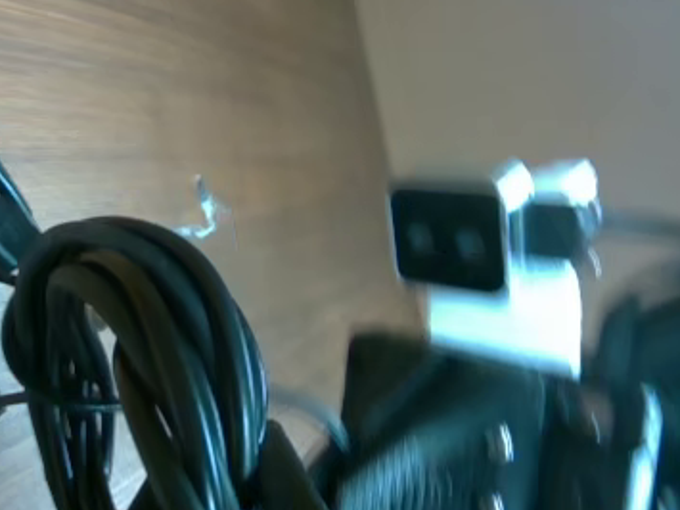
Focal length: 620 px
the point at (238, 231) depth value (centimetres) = 49.3
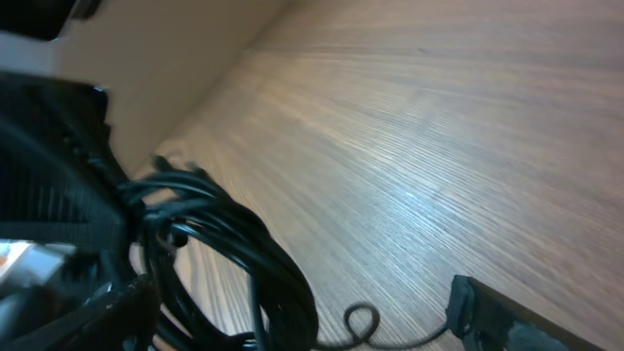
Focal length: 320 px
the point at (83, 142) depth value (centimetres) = 12.6
